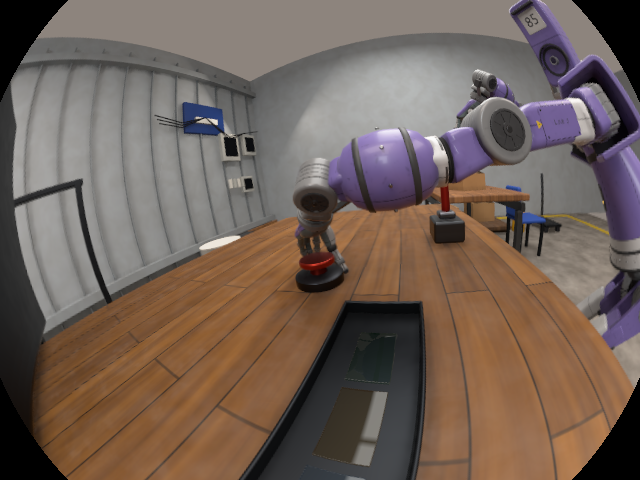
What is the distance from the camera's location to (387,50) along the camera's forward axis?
10.771 feet

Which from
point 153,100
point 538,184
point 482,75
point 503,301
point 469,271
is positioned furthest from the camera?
point 538,184

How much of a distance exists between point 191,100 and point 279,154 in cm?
263.9

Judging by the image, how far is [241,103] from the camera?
175.52 inches

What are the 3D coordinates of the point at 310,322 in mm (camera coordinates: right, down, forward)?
(-14, 122, 295)

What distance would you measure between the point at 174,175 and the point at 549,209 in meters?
8.204

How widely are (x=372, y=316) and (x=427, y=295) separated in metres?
0.106

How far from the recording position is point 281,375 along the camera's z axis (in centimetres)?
20.0

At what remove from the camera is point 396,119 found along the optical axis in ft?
12.602

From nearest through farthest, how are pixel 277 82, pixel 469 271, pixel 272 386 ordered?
1. pixel 272 386
2. pixel 469 271
3. pixel 277 82

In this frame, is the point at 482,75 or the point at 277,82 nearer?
the point at 482,75

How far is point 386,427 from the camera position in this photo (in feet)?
0.376

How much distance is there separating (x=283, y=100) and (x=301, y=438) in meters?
5.912

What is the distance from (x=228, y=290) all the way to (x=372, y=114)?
4.784 meters

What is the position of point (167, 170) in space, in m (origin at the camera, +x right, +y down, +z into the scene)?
(-2.630, -1.198, 2.814)

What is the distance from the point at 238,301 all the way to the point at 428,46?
586.4 cm

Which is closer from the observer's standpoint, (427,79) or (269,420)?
(269,420)

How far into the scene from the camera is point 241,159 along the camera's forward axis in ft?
15.134

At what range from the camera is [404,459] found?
82 mm

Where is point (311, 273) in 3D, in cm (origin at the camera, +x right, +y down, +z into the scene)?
(-1.7, 6.7, 41.3)

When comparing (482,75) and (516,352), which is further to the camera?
(482,75)

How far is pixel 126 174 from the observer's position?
209.8cm

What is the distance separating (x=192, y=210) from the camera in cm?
336.5
